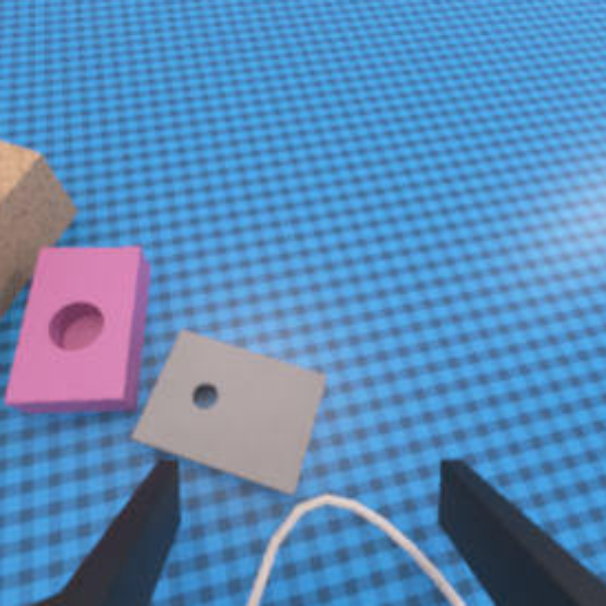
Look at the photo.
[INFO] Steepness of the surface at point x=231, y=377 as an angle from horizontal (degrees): 0°
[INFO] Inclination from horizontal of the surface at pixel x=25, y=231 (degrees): 90°
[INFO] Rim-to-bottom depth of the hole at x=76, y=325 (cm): 1.2 centimeters
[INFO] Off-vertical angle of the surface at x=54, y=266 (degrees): 90°
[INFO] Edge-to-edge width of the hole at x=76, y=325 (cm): 2.0 centimeters
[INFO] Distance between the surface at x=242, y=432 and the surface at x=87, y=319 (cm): 8.0 centimeters
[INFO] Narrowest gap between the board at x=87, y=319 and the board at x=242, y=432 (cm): 0.6 centimeters
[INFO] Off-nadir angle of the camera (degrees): 28°
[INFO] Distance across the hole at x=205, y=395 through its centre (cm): 1.0 centimeters
